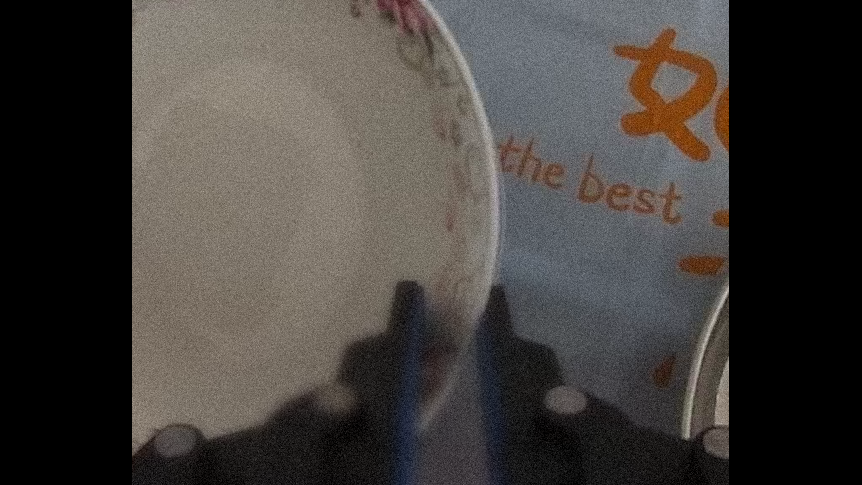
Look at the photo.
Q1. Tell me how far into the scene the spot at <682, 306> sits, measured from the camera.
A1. ~172 mm

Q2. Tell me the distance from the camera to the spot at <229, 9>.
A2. ~150 mm

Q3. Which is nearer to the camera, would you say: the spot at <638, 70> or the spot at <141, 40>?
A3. The spot at <141, 40>

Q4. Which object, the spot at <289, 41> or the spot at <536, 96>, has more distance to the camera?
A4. The spot at <536, 96>

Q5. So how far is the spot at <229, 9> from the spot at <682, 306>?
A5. ~189 mm

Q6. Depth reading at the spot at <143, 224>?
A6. ~164 mm

